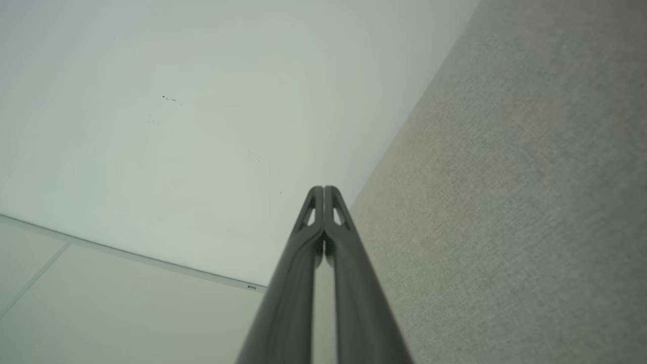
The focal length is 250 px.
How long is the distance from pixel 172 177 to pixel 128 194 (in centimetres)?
22.2

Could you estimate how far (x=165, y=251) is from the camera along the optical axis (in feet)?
3.13

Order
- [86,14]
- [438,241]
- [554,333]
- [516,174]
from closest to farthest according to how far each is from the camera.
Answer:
[554,333], [516,174], [438,241], [86,14]

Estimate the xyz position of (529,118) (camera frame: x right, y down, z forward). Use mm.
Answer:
(159, -46, 183)

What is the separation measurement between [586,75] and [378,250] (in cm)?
27.2

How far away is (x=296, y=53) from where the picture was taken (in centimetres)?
54.1

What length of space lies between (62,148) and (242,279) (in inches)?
31.00

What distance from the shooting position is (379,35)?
50.6 centimetres

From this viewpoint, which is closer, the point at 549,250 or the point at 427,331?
the point at 549,250

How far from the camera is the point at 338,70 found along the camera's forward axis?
553mm

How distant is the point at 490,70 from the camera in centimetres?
24.5

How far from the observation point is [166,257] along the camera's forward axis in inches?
37.87

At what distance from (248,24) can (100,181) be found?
2.488 ft

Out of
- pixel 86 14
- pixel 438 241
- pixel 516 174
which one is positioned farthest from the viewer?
pixel 86 14

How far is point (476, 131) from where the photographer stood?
234 millimetres

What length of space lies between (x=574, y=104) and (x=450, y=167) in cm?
11.2

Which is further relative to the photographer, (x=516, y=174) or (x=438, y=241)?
(x=438, y=241)

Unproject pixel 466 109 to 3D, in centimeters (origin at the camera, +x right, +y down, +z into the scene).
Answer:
(15.4, -7.4, 26.1)

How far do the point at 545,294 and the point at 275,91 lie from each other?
1.931 ft

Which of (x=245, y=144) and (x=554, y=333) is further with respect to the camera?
(x=245, y=144)

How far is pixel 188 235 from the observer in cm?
93.0

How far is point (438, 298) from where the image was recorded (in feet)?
0.70

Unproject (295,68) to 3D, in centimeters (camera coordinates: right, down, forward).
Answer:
(-6.0, -25.0, 56.0)
